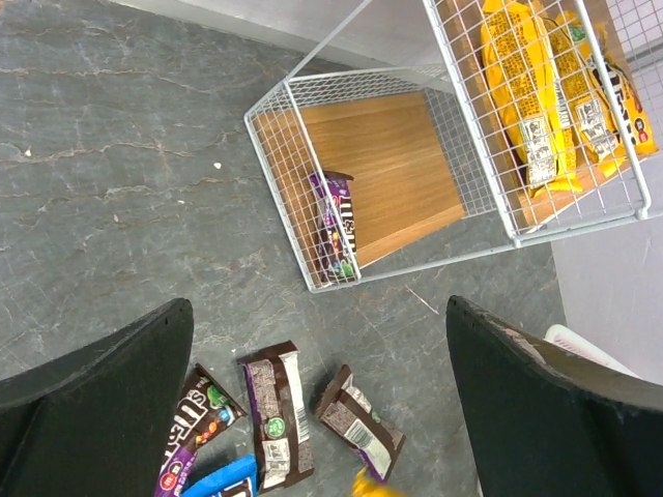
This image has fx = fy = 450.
**Question:** The yellow candy bag at pixel (518, 66) is on the left or the right of the end effector?
**Answer:** Right

**Question:** How far past the fingertips, in the pointing direction, is the yellow candy bag at pixel (518, 66)?
**Answer:** Around 0.180m

